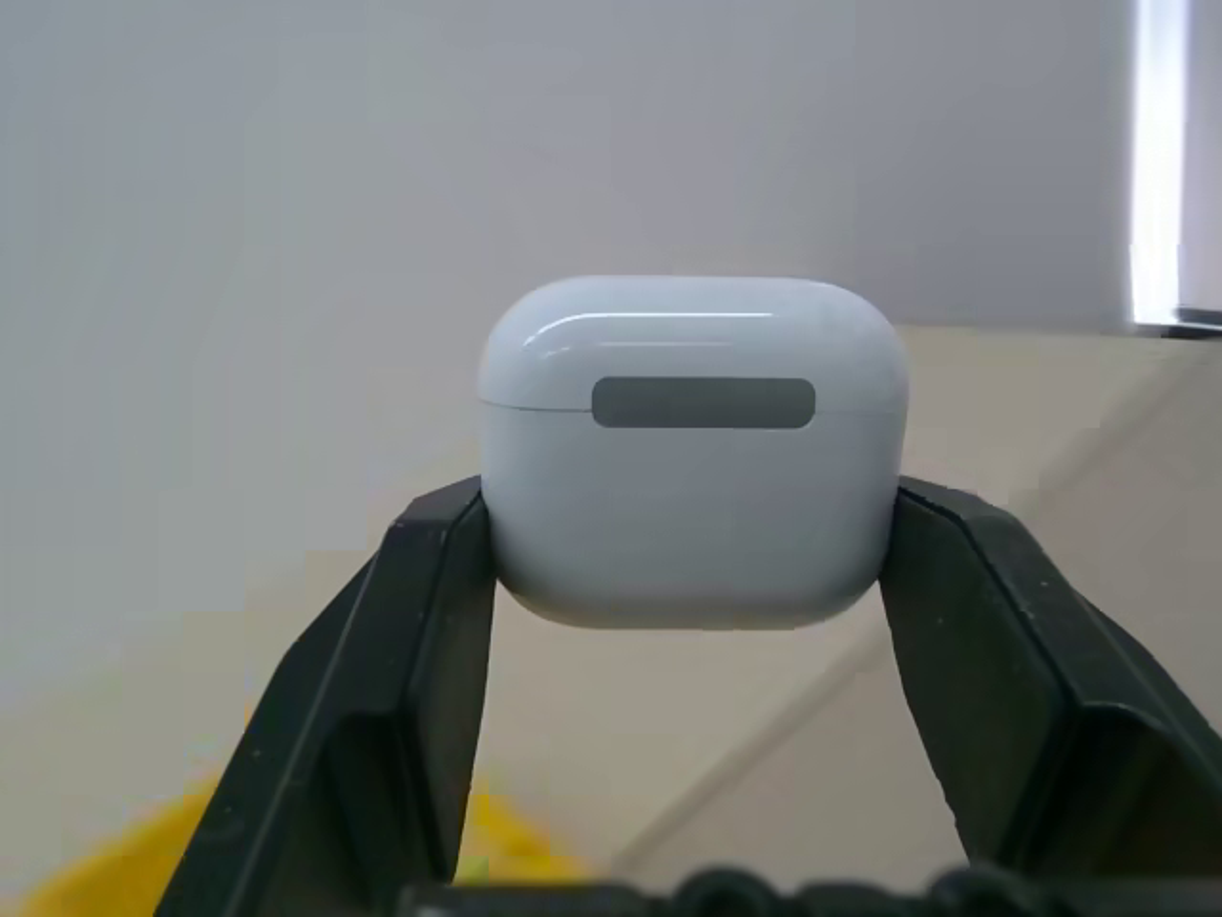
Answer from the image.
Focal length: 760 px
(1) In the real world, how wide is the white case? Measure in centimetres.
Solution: 4.8 cm.
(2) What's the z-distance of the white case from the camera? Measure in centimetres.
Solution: 8.4 cm.
